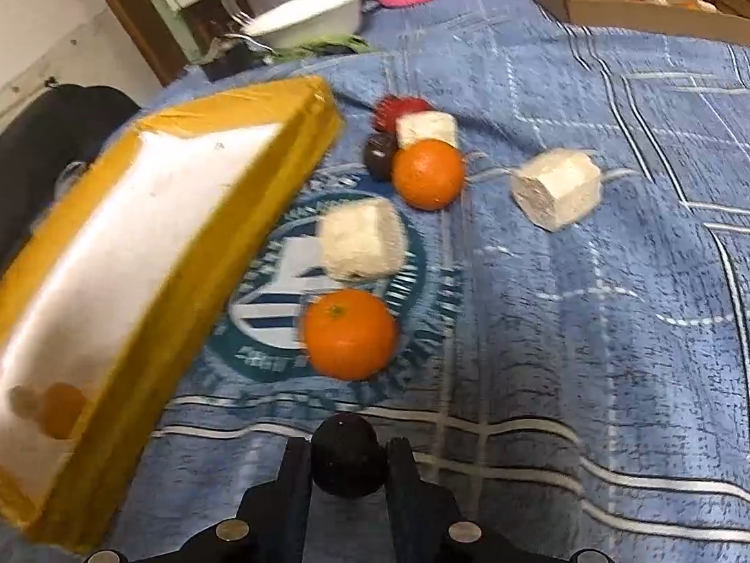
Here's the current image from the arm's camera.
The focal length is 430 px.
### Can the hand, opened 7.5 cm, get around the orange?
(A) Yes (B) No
A

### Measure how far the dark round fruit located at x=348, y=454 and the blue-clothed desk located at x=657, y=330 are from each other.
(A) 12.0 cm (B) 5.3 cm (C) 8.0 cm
A

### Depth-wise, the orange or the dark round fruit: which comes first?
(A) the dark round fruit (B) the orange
A

